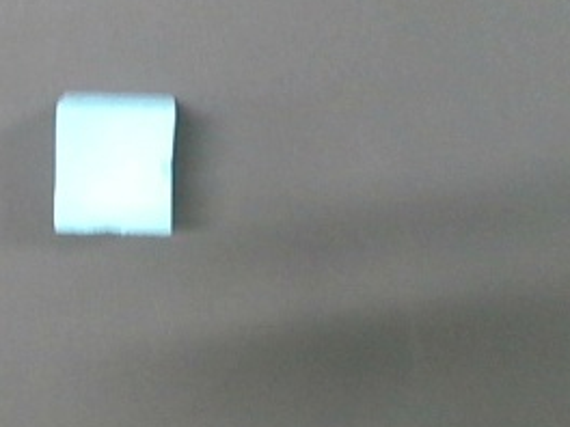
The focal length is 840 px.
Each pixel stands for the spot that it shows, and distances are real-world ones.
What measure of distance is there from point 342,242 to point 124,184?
5.48 inches

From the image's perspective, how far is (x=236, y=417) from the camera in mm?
499

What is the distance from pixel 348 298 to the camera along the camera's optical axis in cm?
49.4

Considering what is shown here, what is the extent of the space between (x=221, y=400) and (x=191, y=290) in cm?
7.1

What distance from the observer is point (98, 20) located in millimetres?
444

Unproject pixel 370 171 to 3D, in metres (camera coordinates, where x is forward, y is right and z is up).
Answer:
(0.480, 0.046, 0.023)

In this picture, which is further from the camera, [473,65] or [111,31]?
[473,65]

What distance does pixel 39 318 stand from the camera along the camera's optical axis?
47.1 centimetres

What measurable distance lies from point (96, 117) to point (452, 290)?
231 millimetres

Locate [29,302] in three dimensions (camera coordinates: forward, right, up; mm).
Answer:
(469, -148, -52)

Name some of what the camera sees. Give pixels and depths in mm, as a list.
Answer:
- block (113, 164): 405 mm

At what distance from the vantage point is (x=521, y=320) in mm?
510

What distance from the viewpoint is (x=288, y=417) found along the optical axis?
19.83 inches

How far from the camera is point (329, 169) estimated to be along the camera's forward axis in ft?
1.564

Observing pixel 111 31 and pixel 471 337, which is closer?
pixel 111 31

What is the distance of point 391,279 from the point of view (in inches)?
19.47

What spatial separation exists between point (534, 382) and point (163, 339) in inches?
8.76

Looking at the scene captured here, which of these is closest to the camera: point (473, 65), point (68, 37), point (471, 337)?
point (68, 37)
